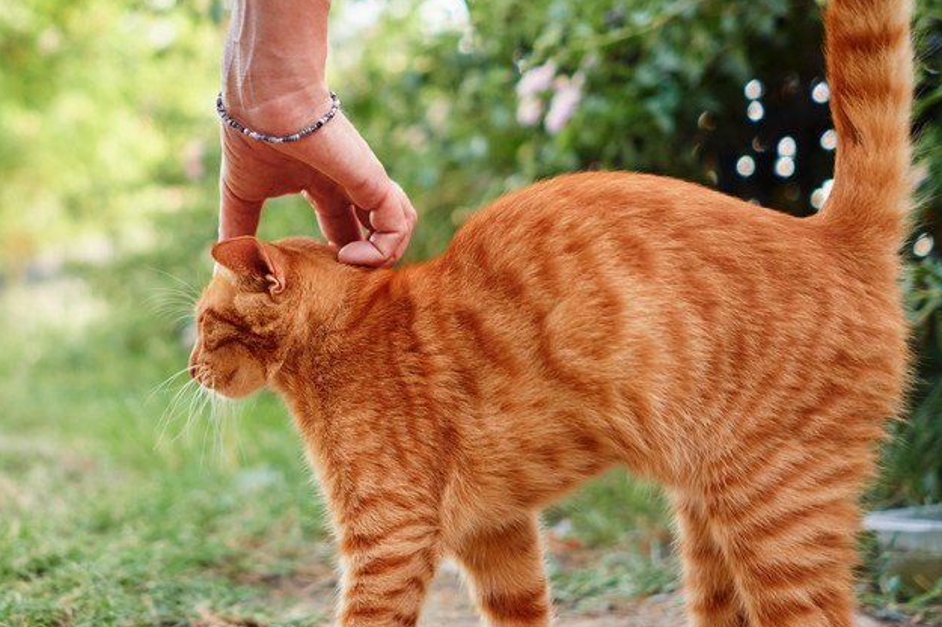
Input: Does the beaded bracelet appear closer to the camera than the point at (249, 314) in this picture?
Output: Yep.
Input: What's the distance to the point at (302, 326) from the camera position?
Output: 85.2 centimeters.
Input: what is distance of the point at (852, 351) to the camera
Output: 74.8 centimeters.
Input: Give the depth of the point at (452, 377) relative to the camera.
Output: 80.4 centimeters.
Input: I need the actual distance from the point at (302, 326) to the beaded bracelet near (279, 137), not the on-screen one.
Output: 16.0 centimeters.
